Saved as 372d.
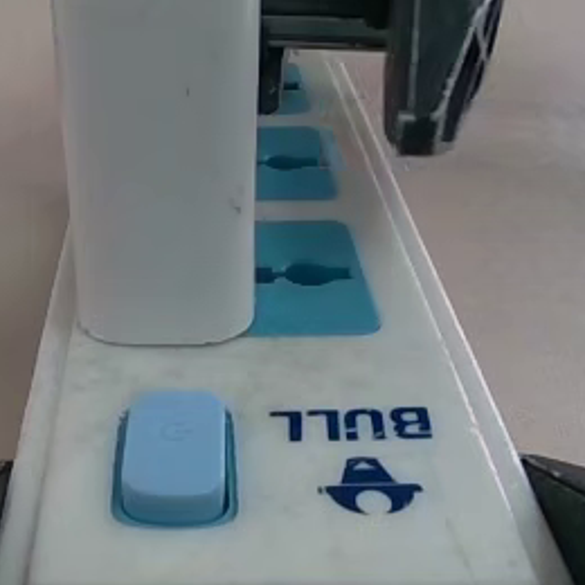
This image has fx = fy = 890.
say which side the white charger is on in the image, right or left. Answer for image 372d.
Left

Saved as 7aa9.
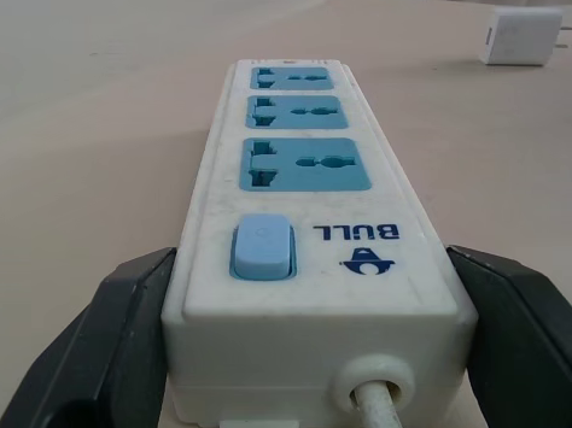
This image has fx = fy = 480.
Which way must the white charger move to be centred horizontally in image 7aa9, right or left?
Left

